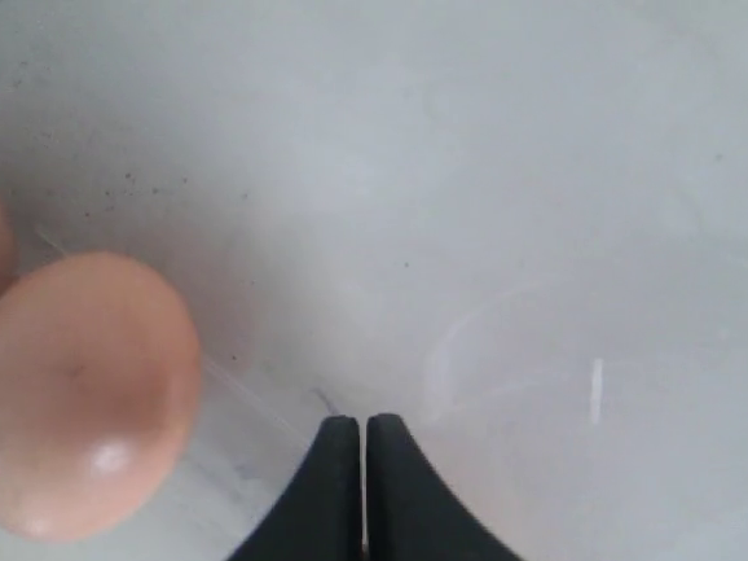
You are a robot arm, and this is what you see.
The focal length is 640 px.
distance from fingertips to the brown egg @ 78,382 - 5.2 centimeters
